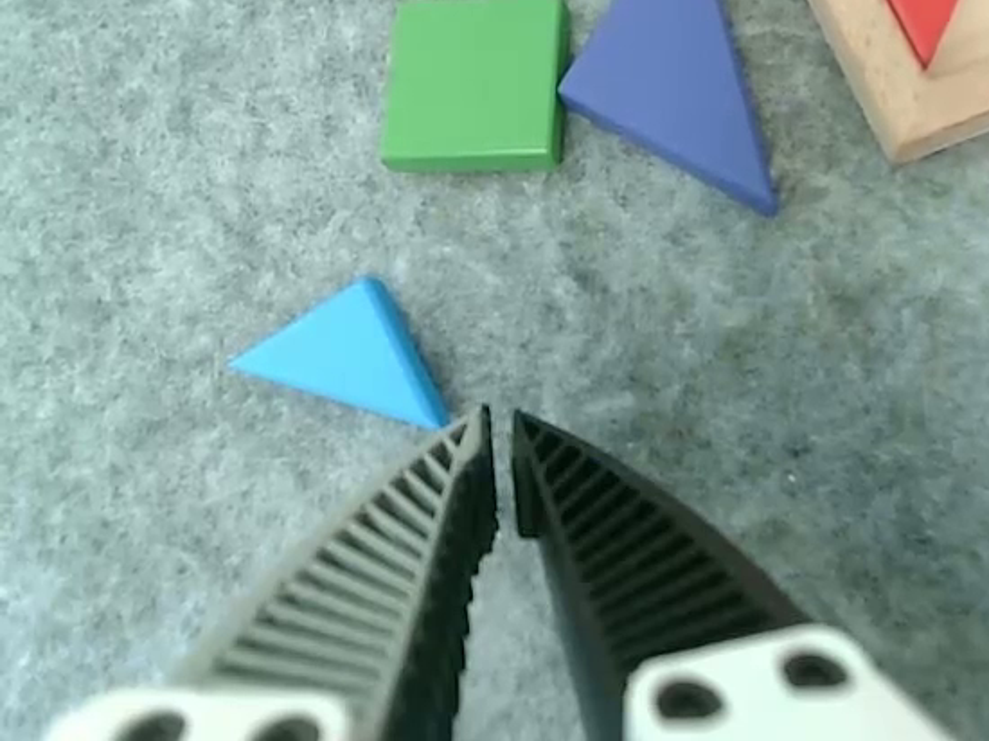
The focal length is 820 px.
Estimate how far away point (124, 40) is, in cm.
18.4
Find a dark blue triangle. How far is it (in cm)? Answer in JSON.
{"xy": [673, 56], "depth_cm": 15.5}
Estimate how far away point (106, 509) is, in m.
0.161
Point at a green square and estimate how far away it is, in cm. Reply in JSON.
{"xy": [477, 78], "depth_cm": 16.1}
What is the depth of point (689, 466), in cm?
14.3
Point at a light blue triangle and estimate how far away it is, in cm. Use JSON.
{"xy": [342, 355], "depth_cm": 15.0}
